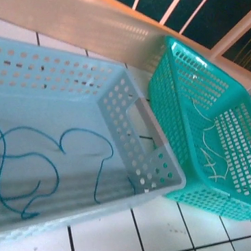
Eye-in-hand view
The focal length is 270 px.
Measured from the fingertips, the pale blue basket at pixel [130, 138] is 316 millimetres away.
